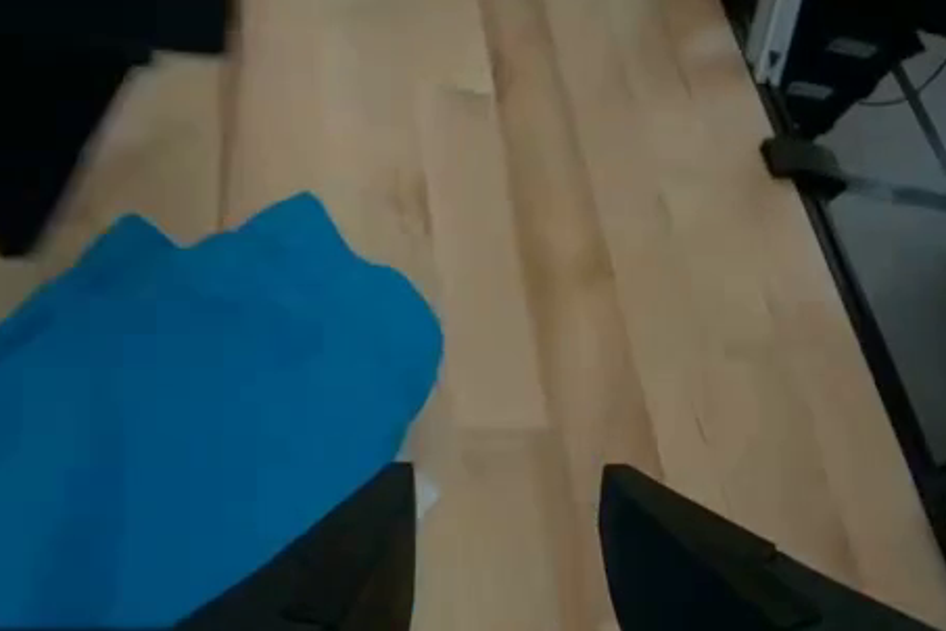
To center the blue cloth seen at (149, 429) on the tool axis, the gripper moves 12 cm to the left and 4 cm down.
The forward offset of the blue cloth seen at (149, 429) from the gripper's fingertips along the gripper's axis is 12 cm.
